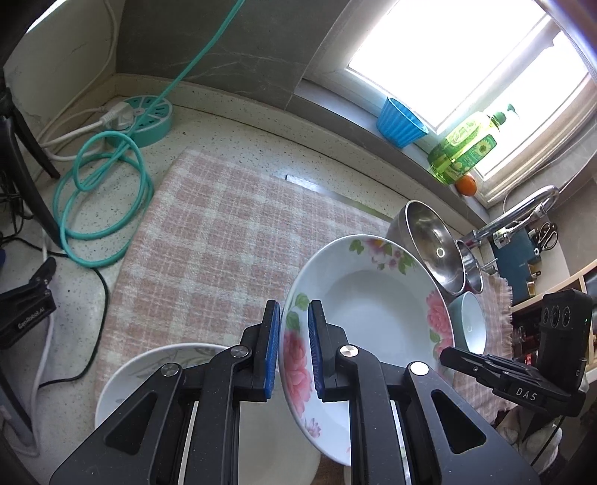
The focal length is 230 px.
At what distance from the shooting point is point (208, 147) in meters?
0.305

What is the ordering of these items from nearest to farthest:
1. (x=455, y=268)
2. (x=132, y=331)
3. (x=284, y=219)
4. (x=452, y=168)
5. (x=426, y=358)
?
(x=132, y=331)
(x=426, y=358)
(x=284, y=219)
(x=455, y=268)
(x=452, y=168)

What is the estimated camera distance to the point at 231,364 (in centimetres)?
7.1

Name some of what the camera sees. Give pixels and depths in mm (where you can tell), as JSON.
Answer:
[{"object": "blue cup", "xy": [399, 121], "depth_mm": 354}, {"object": "teal cable coil", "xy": [101, 194]}, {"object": "pink checked cloth", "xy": [224, 238], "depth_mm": 220}, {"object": "round teal power strip", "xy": [149, 115]}, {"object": "tap", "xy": [518, 216]}, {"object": "green soap bottle", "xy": [463, 153], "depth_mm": 380}]

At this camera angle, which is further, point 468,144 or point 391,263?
point 468,144

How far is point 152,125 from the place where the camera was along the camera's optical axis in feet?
0.799

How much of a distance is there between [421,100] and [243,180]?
0.490m

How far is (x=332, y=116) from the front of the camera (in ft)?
1.175

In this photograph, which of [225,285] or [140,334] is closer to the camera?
[140,334]

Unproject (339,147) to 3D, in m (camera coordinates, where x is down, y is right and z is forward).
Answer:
(-0.190, 0.085, 0.400)

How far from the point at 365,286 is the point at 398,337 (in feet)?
0.200

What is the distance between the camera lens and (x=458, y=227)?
0.563 metres

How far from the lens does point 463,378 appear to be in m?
0.288

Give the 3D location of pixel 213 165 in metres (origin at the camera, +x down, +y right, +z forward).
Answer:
(-0.100, -0.098, 0.253)

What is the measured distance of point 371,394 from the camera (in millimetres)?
55

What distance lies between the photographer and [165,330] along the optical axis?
0.524ft

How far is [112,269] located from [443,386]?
0.882ft

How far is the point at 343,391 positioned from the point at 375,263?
129 mm
